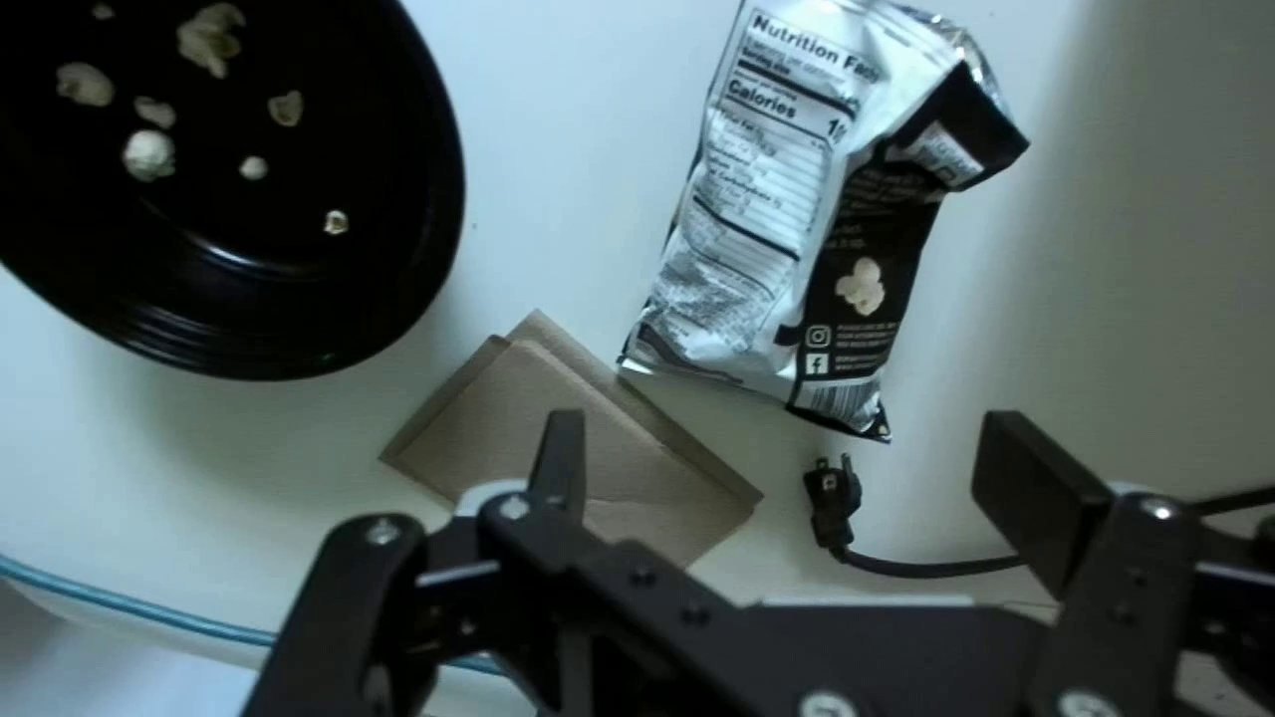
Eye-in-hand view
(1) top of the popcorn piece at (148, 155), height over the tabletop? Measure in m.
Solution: roughly 0.017 metres
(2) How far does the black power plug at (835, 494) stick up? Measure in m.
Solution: roughly 0.023 metres
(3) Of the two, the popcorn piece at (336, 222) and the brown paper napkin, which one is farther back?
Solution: the brown paper napkin
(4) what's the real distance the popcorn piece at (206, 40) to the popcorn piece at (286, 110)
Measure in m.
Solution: roughly 0.034 metres
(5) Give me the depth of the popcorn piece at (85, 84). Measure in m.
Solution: roughly 0.268 metres
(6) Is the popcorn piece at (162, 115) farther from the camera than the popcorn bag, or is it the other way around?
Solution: the popcorn piece
